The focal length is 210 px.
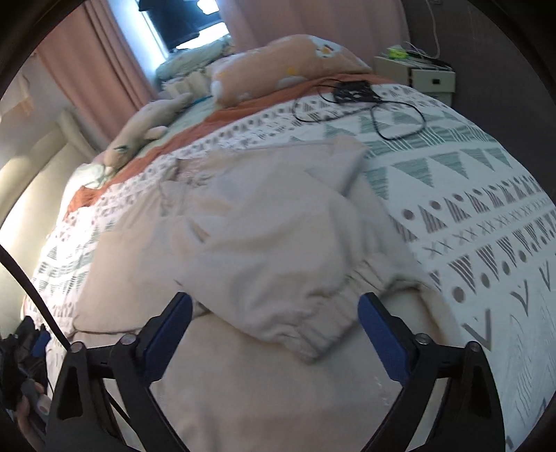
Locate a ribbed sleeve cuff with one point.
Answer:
(312, 330)

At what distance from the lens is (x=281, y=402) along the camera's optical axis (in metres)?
0.17

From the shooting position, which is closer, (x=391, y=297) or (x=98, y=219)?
(x=391, y=297)

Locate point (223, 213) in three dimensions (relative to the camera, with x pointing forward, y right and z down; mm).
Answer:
(384, -95, -31)

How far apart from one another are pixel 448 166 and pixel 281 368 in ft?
1.31

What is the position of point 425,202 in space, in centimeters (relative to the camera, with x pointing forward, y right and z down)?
(26.0, 21.1, -4.0)

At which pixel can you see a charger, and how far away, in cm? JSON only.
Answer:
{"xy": [351, 92], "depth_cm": 50.4}

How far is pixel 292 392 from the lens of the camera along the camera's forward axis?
17.6 cm

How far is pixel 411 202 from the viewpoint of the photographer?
268mm

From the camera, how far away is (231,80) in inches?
26.68

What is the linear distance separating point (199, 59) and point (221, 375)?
5.352 feet

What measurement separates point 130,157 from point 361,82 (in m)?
1.06

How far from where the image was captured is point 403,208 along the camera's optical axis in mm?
267

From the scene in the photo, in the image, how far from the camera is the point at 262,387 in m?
0.19

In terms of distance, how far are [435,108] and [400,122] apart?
172mm

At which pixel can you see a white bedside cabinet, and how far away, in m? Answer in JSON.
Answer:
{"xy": [417, 74], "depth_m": 0.747}

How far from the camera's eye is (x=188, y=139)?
0.70 metres

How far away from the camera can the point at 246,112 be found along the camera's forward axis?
66.9cm

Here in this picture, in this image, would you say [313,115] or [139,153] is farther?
[139,153]

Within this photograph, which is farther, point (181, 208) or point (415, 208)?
point (181, 208)
